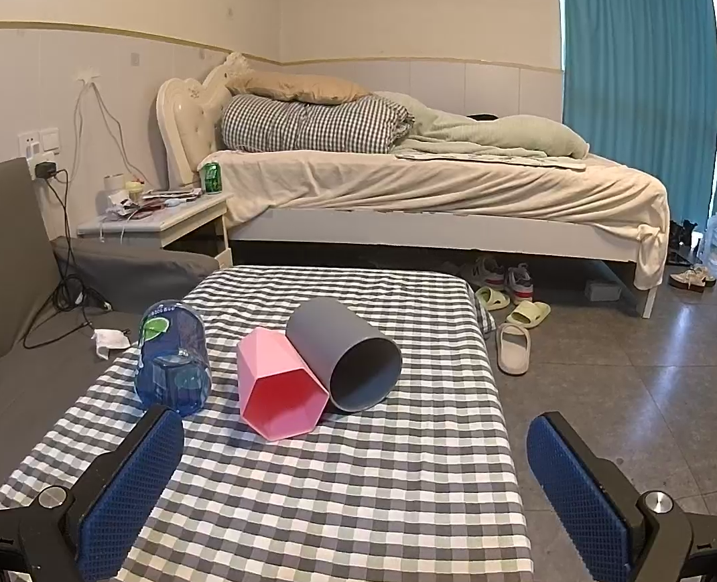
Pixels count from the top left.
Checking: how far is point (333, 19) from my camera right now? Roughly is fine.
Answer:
Approximately 257 centimetres
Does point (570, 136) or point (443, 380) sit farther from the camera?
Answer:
Point (570, 136)
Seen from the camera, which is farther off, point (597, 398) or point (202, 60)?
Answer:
Point (202, 60)
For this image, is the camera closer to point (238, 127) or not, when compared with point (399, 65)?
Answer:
Yep
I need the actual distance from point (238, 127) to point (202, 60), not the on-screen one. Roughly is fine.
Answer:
Approximately 53 centimetres
